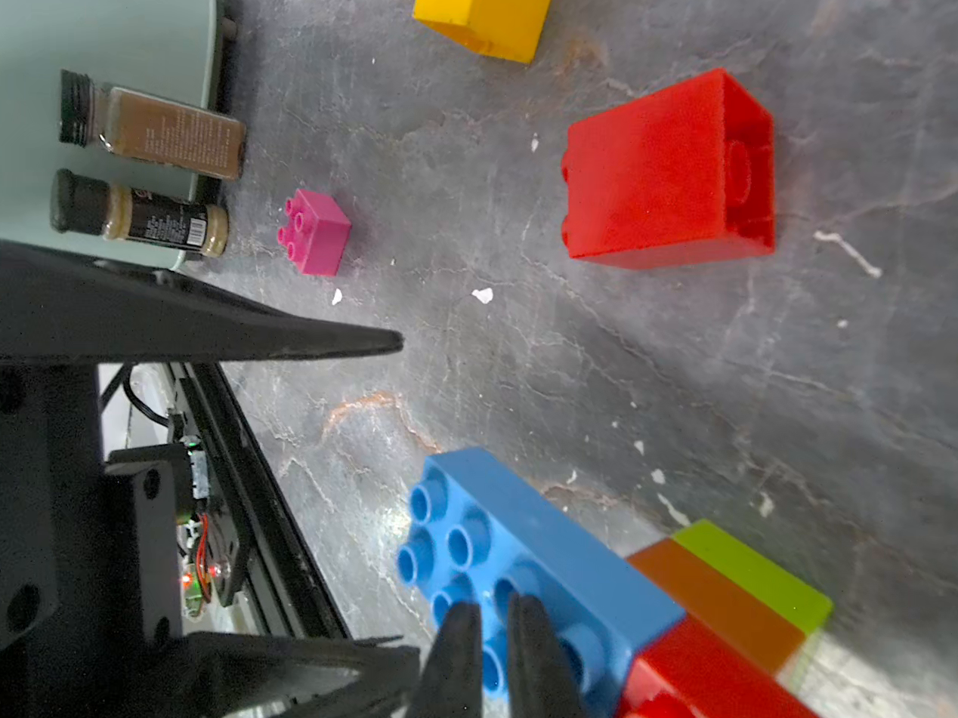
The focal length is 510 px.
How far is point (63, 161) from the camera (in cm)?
34.8
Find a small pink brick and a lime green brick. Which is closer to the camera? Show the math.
Small pink brick: pixel (315, 232), depth ≈ 25.7 cm
Lime green brick: pixel (758, 575), depth ≈ 11.5 cm
Compare the depths: 11.5 < 25.7
Answer: lime green brick
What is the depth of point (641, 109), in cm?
11.3
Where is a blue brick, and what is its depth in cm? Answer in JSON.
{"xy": [491, 544], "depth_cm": 10.9}
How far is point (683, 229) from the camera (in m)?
0.11
